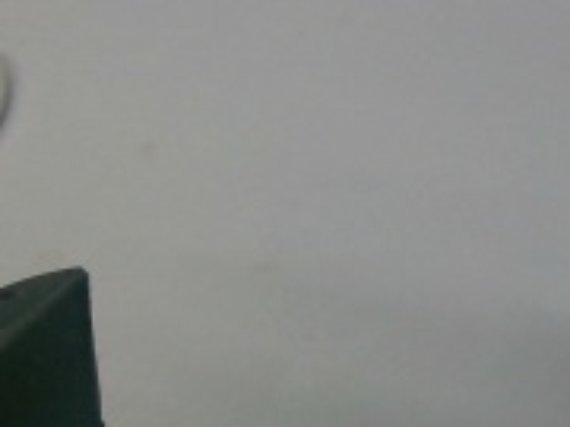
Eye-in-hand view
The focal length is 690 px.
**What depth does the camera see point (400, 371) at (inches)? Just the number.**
6.0

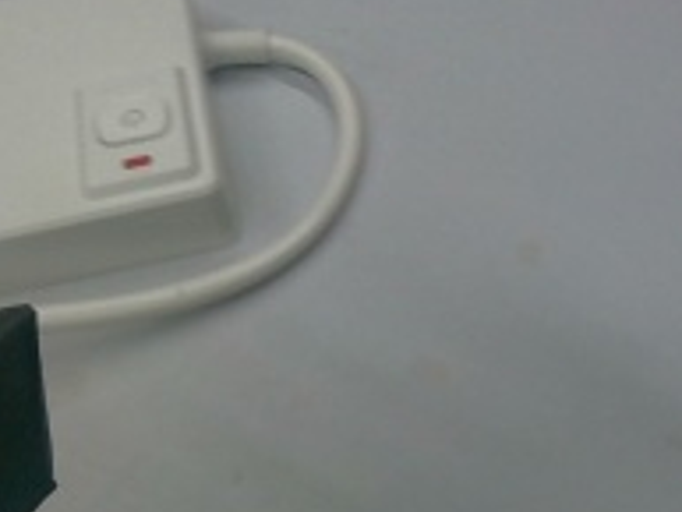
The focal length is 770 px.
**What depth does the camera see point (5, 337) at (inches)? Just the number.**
3.1

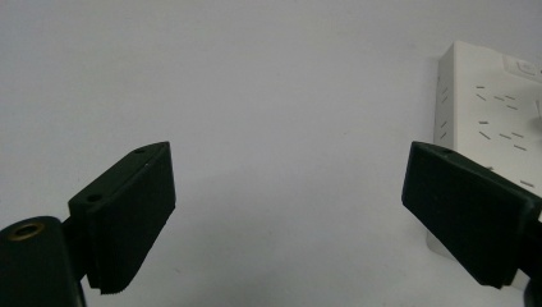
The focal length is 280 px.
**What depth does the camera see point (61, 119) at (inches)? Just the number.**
7.4

